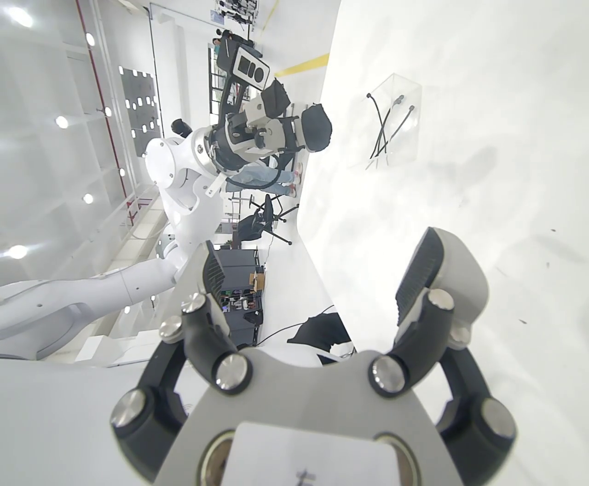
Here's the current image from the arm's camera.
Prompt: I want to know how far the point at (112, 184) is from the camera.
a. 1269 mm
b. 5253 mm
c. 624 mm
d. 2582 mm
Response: b. 5253 mm

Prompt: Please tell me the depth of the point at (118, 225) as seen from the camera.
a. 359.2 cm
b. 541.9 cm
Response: b. 541.9 cm

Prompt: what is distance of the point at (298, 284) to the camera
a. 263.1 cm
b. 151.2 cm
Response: a. 263.1 cm

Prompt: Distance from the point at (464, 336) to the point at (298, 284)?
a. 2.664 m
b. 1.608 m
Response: a. 2.664 m

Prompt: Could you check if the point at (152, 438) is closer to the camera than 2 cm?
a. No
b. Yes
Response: a. No

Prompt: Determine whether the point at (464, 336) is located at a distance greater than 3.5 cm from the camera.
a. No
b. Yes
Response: b. Yes

